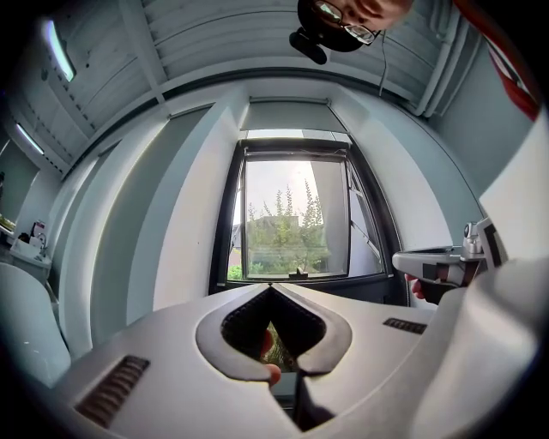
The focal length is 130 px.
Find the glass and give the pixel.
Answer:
(287, 227)

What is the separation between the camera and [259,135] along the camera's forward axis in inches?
28.47

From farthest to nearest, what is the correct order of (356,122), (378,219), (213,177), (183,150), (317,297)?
1. (356,122)
2. (378,219)
3. (213,177)
4. (183,150)
5. (317,297)

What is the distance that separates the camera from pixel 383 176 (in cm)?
50.0

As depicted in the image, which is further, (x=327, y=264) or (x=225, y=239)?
(x=327, y=264)

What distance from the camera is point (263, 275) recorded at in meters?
0.781

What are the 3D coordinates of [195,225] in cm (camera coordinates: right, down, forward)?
(-21.3, 1.7, 32.2)

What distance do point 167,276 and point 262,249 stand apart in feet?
2.009

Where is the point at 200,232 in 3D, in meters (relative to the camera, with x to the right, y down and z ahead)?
(-0.212, 0.039, 0.348)

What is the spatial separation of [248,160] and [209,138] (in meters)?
0.451

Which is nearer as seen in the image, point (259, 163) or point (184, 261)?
point (184, 261)

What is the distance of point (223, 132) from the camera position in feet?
1.565

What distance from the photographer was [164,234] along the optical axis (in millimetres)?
210

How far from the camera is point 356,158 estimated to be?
660 millimetres

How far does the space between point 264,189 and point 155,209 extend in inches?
24.77

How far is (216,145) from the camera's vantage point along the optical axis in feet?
1.398

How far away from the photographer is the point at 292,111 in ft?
2.763

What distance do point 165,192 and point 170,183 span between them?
2.6 cm
